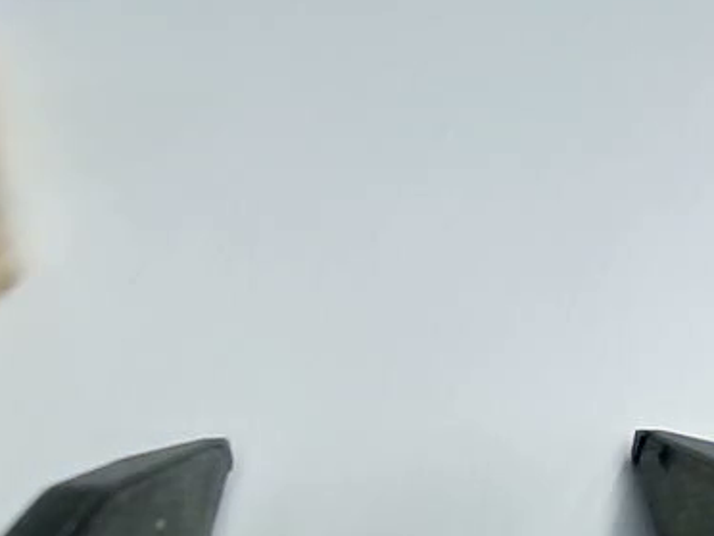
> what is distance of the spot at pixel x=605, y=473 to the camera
0.091 metres.
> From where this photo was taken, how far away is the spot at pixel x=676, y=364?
0.101 metres.
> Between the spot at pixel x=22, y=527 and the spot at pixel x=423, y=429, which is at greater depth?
The spot at pixel x=423, y=429.
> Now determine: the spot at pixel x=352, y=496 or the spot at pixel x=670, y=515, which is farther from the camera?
The spot at pixel x=352, y=496.
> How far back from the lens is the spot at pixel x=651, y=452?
0.086 metres.
